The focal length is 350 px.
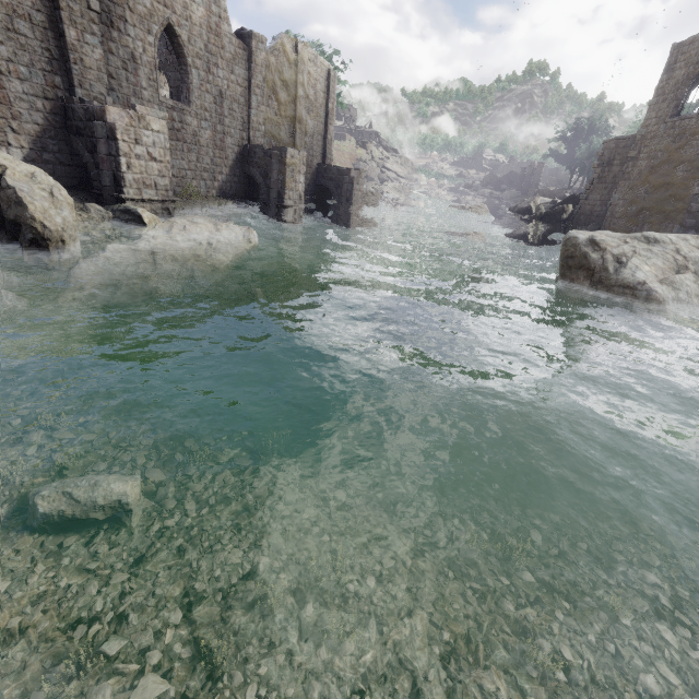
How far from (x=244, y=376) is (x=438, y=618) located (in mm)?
5189

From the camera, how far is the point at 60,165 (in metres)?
13.2

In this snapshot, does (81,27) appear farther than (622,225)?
No

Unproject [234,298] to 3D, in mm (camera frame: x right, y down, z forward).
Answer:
(-3176, -1400, 9633)

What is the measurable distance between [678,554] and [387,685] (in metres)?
4.43

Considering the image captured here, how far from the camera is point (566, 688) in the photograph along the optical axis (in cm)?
327

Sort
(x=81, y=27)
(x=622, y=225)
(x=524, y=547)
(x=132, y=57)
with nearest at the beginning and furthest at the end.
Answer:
(x=524, y=547)
(x=81, y=27)
(x=132, y=57)
(x=622, y=225)

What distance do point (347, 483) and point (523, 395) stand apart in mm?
5177

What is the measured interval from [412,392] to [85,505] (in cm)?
585

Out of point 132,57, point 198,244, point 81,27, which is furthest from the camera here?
point 132,57

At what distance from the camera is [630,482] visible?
19.5 feet

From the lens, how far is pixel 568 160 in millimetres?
65250

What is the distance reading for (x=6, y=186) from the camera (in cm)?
805

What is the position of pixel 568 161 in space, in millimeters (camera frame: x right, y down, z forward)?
(40922, -35208, 65312)

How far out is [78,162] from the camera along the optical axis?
13.7 m

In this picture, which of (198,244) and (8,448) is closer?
(8,448)

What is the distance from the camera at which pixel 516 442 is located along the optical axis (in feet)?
21.8

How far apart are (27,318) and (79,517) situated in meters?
5.26

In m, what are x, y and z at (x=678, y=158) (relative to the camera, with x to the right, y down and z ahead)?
(20.04, -11.60, 21.27)

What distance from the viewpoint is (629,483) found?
19.4ft

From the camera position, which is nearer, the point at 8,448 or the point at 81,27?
the point at 8,448

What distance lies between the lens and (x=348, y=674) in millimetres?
3176

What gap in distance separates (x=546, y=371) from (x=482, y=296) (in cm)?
404
